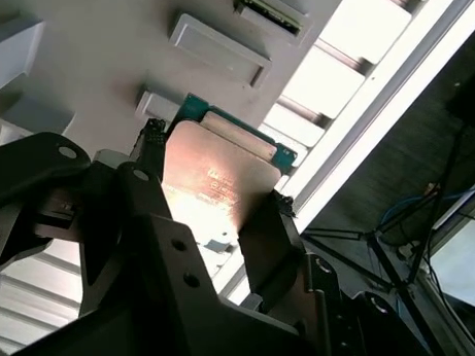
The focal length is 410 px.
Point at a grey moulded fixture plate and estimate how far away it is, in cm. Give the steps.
Pixel: (194, 36)
Edge pixels: (175, 26), (266, 77)
Size in the image = √((266 - 175)² + (77 - 26)²) = 104 px
True size ≈ 5.8 cm
Distance = focal length · true size / size in the image = 410 · 5.8 / 104 = 22.9 cm
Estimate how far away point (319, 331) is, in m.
0.086
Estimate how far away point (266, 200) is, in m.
0.150
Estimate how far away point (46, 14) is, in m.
0.228
